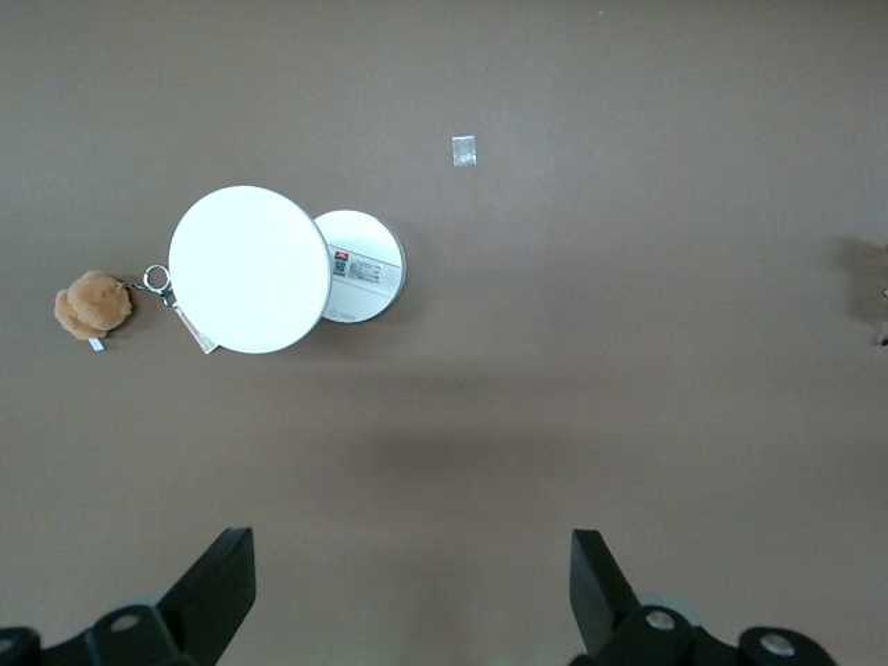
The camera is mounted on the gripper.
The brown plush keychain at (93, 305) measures 8 cm across.
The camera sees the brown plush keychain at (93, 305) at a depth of 57 cm.
